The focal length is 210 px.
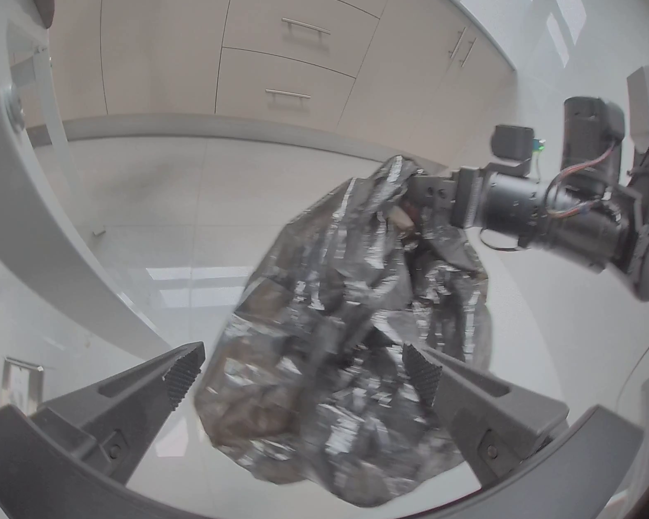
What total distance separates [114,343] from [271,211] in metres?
0.46

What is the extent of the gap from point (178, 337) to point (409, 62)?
3.478ft

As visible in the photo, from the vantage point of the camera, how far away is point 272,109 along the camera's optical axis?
0.61 metres

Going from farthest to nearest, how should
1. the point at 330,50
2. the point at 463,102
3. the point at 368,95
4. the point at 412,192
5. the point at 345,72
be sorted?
the point at 463,102
the point at 368,95
the point at 345,72
the point at 330,50
the point at 412,192

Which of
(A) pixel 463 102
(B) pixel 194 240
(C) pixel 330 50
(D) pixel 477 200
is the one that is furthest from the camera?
(A) pixel 463 102

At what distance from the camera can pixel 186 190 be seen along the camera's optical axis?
0.48 m

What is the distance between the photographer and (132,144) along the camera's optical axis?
0.50m

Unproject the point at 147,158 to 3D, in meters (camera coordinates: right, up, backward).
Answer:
(-0.554, 0.314, -0.491)

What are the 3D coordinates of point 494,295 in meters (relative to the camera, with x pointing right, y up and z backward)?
(0.674, -0.151, -0.729)

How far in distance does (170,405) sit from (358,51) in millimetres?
880

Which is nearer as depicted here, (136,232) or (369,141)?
(136,232)

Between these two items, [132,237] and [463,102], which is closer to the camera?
[132,237]

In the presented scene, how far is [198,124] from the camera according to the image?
0.60 m

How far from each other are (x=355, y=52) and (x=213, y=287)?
2.663ft

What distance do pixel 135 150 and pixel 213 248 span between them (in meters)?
0.52

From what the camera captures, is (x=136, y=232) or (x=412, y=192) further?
(x=136, y=232)

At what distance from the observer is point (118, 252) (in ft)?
1.06

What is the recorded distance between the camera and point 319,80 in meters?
0.57

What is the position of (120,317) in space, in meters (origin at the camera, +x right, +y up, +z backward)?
(-0.349, -0.111, -0.266)

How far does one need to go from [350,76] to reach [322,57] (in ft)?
0.40

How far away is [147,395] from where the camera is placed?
0.157 ft

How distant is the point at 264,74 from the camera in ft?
1.65

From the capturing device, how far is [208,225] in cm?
44.9
